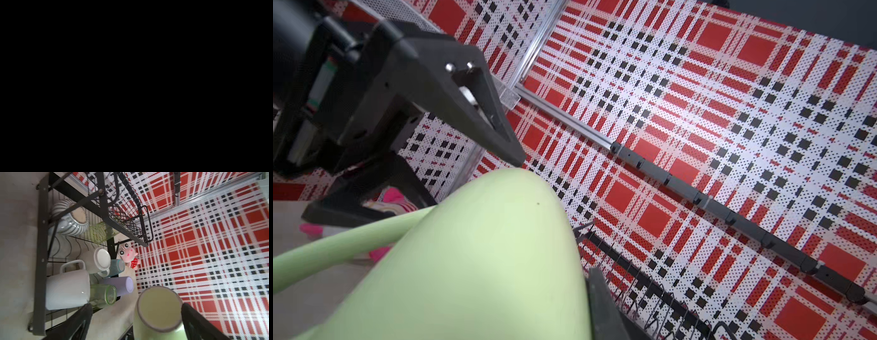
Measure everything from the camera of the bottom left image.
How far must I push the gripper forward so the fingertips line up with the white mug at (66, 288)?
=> 10.4 centimeters
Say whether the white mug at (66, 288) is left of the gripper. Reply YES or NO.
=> YES
